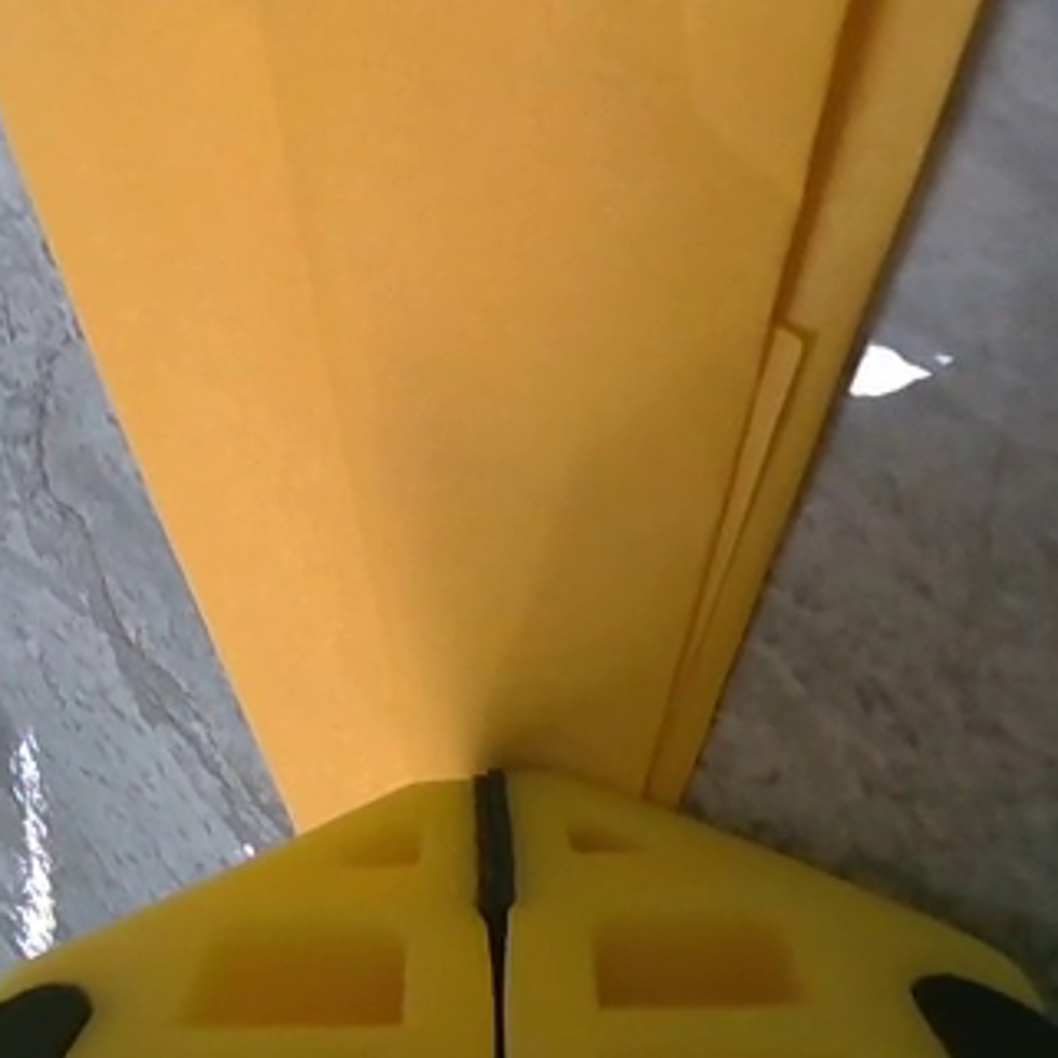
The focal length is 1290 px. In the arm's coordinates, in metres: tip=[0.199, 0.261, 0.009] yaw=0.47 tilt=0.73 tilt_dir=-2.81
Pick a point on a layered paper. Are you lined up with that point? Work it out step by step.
Layered paper: at (486, 57)
Where the gripper would land if lowered vertically: (522, 825)
Gap right in the image ≈ 0.002 m
Gap up in the image ≈ 0.056 m
Image right, in the arm's axes = (cos(yaw), sin(yaw)) = (cos(0.47), sin(0.47)) = (0.892, 0.453)
Image up, in the arm's axes = (-sin(yaw), cos(yaw)) = (-0.453, 0.892)
Move = gap right * image right + gap up * image up = 0.002 * (0.892, 0.453) + 0.056 * (-0.453, 0.892) = (-0.024, 0.051) m
Target = tip + move = (0.199, 0.261) + (-0.024, 0.051) = (0.175, 0.312) m
Length of the move = sqrt((-0.024)^2 + 0.051^2) = 0.056 m
Lined up (within 0.02 m)? 0.056 >= 0.02, so no
